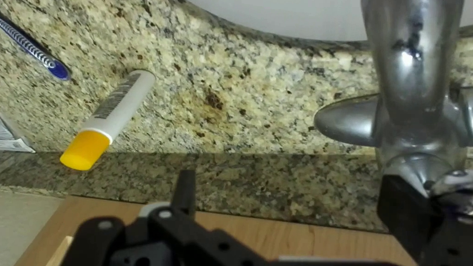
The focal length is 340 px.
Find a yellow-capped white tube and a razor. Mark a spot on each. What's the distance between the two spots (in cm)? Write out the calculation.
Yellow-capped white tube: at (118, 109), depth ≈ 29.9 cm
Razor: at (19, 38), depth ≈ 35.9 cm
Gap in the image plane ≈ 14.9 cm
Depth gap = 35.9 - 29.9 = 6.0 cm
Distance = √(gap in the image plane² + depth gap²) = √(14.9² + 6.0²) = 16.1 cm
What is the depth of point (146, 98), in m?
0.369
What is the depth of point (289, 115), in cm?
31.0
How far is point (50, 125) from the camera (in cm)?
50.2
